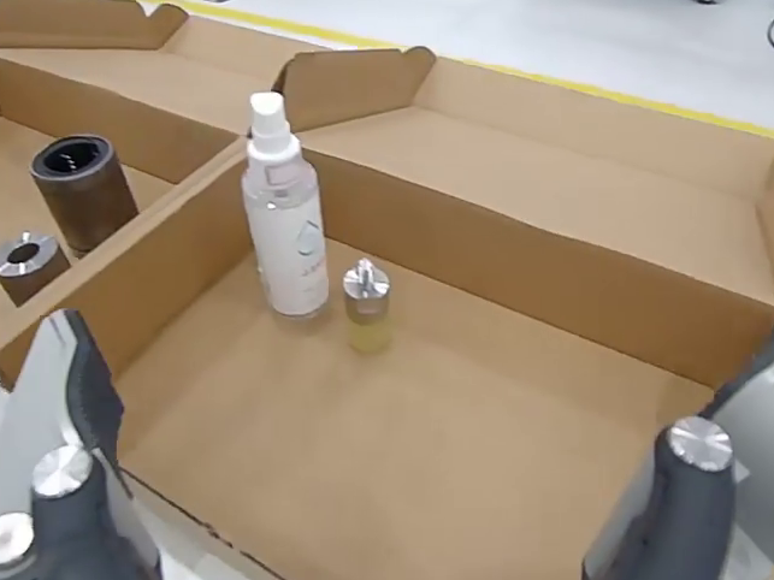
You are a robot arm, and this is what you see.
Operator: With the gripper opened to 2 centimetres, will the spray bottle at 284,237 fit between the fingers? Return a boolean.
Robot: false
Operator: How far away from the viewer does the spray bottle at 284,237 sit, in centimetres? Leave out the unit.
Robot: 31.3
